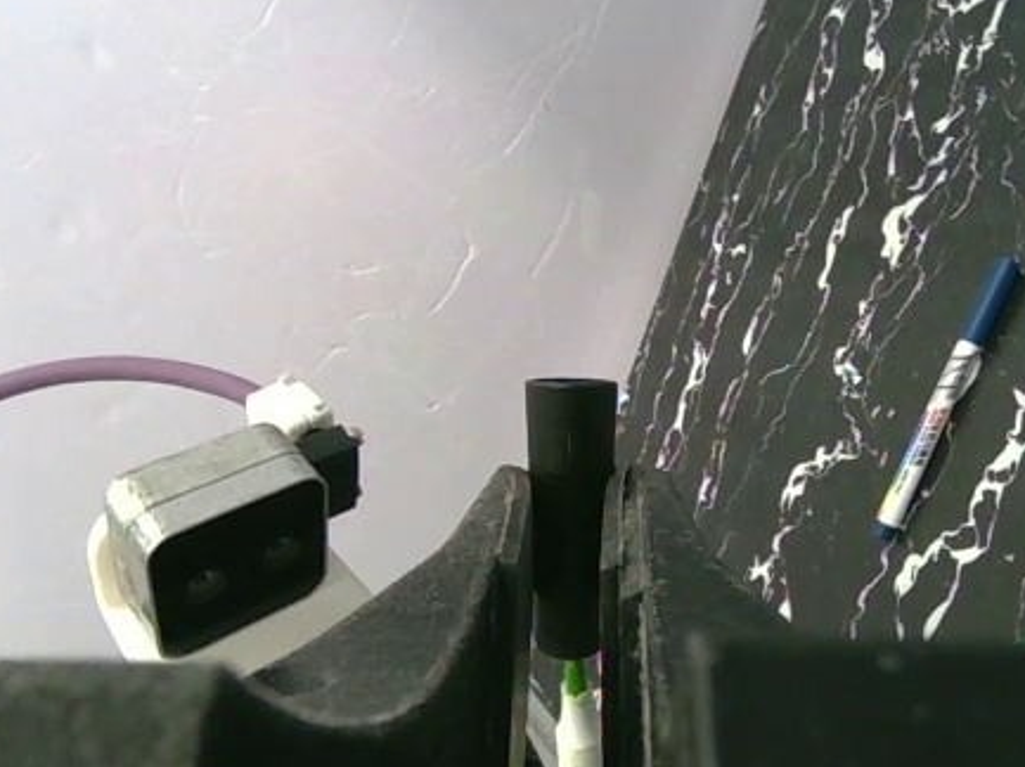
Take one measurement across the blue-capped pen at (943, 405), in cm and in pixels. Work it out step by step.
True size: about 14.3 cm
Endpoints: (881, 538), (1015, 256)
Size in pixels = sqrt((1015 - 881)^2 + (538 - 256)^2) = 312 px
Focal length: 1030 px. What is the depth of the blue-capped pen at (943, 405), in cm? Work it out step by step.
Depth = focal length * true size / size in pixels = 1030 * 14.3 / 312 = 47.2 cm
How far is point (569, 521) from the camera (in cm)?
14.3
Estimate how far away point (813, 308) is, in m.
0.605
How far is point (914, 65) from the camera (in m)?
0.595
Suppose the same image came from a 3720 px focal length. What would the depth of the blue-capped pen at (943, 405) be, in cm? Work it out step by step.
Depth = focal length * true size / size in pixels = 3720 * 14.3 / 312 = 170.5 cm
